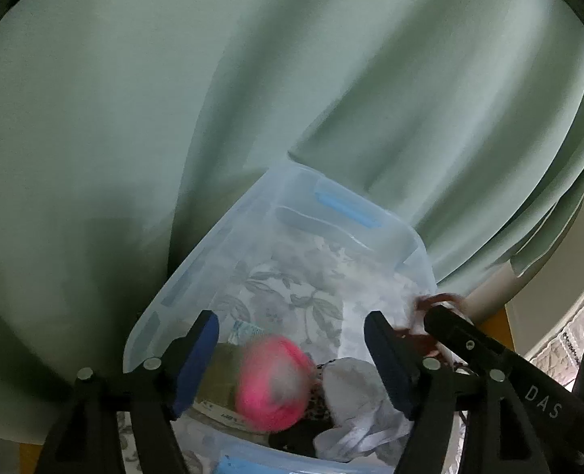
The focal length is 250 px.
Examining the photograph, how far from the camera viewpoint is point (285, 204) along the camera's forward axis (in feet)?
1.058

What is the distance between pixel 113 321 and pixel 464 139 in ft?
2.137

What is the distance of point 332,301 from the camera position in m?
0.382

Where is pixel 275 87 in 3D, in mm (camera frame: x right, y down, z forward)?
(-20, -190, 273)

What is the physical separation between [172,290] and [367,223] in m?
0.265

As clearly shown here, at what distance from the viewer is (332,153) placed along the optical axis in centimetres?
39.4

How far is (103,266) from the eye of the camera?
0.803 feet

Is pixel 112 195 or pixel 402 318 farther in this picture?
pixel 402 318

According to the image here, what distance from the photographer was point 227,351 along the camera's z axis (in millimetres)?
186

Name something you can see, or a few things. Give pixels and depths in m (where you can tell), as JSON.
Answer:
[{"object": "clear plastic bin", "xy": [194, 271]}, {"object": "pale green curtain", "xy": [251, 94], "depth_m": 0.288}, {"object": "white crumpled cloth", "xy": [356, 400]}]

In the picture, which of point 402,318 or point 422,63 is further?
point 402,318

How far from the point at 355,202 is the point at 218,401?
27.0 cm

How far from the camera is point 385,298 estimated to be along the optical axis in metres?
0.437

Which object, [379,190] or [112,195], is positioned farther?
[379,190]

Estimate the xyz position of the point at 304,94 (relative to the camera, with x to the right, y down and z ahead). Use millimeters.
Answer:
(17, -195, 298)

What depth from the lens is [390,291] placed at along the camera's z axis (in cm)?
45.8

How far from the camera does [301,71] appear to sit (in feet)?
0.866

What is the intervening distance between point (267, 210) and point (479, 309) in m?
0.599
